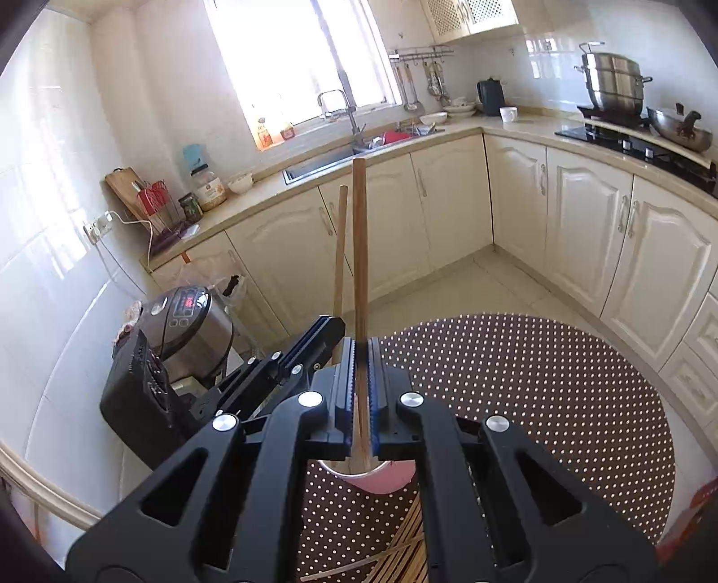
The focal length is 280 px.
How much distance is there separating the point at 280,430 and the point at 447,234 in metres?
1.495

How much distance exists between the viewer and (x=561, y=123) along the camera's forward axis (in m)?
0.963

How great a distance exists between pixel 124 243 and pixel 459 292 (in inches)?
68.12

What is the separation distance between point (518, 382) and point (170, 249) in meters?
1.318

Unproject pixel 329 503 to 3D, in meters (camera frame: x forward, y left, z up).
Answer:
(0.266, 0.037, -0.276)

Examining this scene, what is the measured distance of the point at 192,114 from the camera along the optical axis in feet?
3.940

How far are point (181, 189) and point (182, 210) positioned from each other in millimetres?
196

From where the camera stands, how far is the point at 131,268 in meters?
0.909

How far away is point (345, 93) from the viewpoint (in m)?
1.481

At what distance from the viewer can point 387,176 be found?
118.9cm

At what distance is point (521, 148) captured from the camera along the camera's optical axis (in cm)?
97.8

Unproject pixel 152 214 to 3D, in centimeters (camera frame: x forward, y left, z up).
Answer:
(103.8, 99.8, 33.8)

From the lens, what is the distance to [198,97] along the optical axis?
3.832 ft

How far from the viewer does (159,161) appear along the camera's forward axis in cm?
122.8

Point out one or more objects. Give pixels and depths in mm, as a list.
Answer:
- rice cooker (184, 323): 556 mm
- round brown dotted table (538, 404): 278 mm
- pink cup (386, 478): 215 mm

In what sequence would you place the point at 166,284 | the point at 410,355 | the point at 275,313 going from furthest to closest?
the point at 275,313, the point at 166,284, the point at 410,355

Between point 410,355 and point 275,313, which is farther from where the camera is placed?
point 275,313

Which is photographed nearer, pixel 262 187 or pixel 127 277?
pixel 127 277
